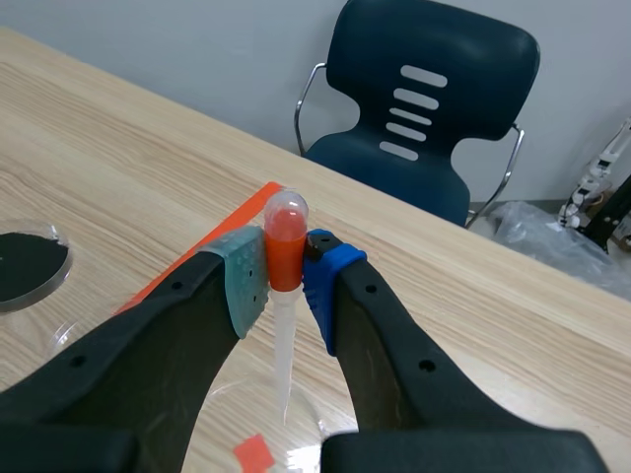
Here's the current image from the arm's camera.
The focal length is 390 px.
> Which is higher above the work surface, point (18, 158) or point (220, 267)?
It's point (220, 267).
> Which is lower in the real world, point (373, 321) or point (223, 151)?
Point (223, 151) is lower.
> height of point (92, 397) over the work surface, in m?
It's 0.209 m up.
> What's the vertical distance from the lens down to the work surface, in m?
It's 0.270 m up.
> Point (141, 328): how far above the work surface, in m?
It's 0.205 m up.
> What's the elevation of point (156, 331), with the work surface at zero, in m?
It's 0.203 m up.
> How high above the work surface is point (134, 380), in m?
It's 0.202 m up.
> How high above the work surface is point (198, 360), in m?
Its height is 0.186 m.
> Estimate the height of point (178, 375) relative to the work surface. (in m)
Its height is 0.190 m.
